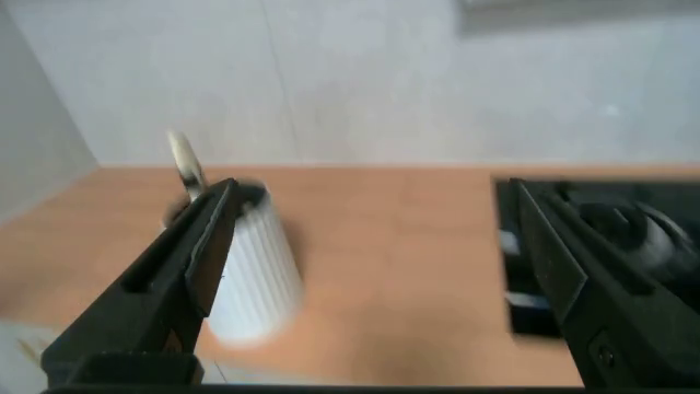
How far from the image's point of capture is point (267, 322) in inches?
20.67

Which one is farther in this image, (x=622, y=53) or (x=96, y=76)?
(x=96, y=76)

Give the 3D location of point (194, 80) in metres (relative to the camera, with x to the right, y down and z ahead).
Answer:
(-0.428, -0.317, 0.982)

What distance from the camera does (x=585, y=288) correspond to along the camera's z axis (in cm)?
8.4

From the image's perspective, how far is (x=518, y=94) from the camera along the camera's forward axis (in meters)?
0.78

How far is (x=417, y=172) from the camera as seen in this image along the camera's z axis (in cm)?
88.0

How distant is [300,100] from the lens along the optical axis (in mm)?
926

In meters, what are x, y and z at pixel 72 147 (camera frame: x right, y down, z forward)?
(-0.911, -0.158, 1.166)

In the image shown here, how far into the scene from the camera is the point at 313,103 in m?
0.92

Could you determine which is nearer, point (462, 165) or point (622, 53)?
point (622, 53)

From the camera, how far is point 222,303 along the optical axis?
0.48m

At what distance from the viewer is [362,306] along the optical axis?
0.56 metres

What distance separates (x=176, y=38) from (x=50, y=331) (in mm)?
720

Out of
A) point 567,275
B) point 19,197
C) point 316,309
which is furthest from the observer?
point 19,197

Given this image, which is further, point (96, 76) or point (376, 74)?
point (96, 76)

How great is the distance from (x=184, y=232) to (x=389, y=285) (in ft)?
1.72

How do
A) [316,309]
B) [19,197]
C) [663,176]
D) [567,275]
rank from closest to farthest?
1. [567,275]
2. [316,309]
3. [663,176]
4. [19,197]

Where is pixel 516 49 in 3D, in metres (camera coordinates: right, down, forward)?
(0.345, -0.299, 0.730)

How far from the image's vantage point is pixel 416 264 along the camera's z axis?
622 mm

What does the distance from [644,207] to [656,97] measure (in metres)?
0.24

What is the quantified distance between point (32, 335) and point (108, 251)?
19.4cm

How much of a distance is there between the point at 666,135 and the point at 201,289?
98.5cm

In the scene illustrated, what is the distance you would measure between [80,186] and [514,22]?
49.76 inches
